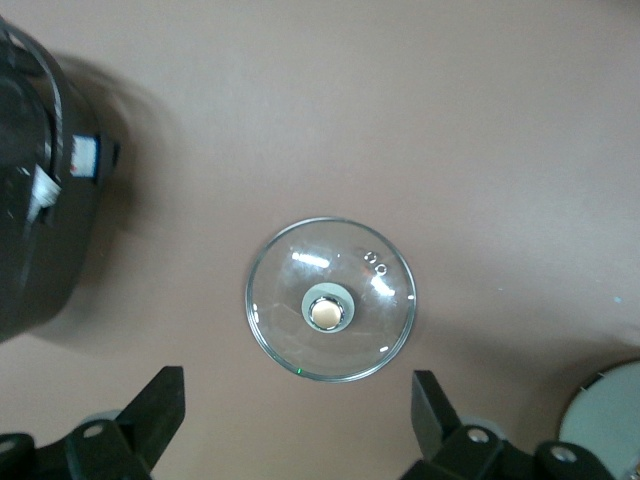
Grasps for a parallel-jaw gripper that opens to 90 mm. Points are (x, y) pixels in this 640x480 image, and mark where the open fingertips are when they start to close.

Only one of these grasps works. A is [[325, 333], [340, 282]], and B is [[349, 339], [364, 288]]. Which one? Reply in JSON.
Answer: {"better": "A", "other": "slips"}

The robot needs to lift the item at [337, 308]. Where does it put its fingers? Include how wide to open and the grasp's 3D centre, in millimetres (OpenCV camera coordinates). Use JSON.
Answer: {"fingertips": [[326, 333], [338, 281]], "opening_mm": 77, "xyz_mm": [12, 87, 534]}

